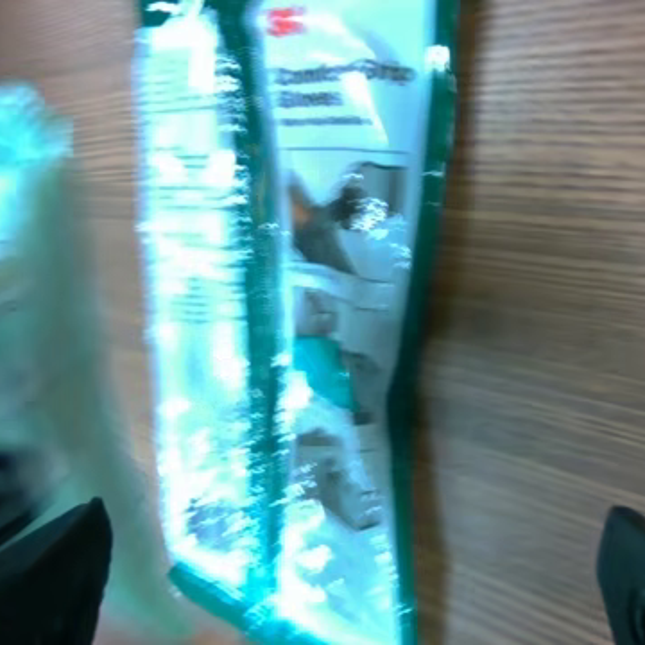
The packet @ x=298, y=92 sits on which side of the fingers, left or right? left
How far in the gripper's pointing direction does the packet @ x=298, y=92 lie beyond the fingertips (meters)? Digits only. 0.123
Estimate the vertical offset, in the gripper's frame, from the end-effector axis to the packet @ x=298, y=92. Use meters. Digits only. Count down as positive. -0.061
